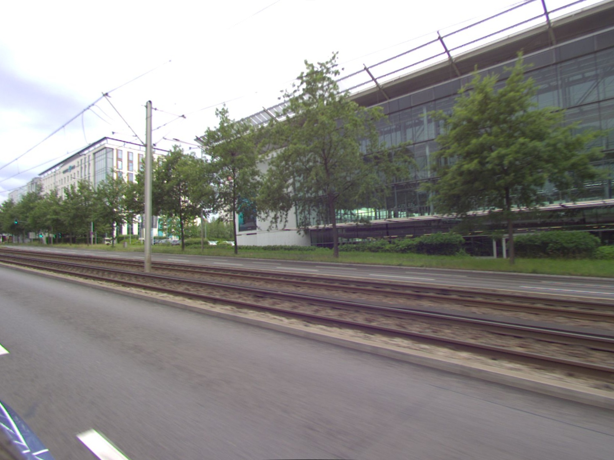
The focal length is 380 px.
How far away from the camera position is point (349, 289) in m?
10.6

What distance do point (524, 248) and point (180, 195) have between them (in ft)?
107

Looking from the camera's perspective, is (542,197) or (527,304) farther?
(542,197)

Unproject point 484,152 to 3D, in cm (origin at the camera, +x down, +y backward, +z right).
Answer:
(-372, -1869, 874)

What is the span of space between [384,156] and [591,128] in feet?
42.8

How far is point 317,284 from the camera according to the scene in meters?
12.9

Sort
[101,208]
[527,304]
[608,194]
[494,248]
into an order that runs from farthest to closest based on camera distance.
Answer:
[101,208]
[494,248]
[608,194]
[527,304]

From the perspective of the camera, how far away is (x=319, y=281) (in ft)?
43.6

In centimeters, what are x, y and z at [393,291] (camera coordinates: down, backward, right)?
(177, -1120, 255)

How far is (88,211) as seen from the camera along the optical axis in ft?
215

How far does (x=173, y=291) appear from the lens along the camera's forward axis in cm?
1142

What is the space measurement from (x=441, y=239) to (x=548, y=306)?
20902 millimetres

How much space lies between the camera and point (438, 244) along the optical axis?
28797 millimetres

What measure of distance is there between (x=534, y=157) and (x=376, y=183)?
996 centimetres

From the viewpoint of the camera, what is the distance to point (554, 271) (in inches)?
707

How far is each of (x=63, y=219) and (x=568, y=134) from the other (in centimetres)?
8199

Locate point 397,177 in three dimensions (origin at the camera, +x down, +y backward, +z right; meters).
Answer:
(-3.50, -26.15, 6.23)

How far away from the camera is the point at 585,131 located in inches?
682

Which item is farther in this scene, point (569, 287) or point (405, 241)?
point (405, 241)

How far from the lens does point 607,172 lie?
16673 mm

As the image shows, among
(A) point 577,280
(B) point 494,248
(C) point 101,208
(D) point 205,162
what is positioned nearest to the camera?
(A) point 577,280

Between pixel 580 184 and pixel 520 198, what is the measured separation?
172 inches
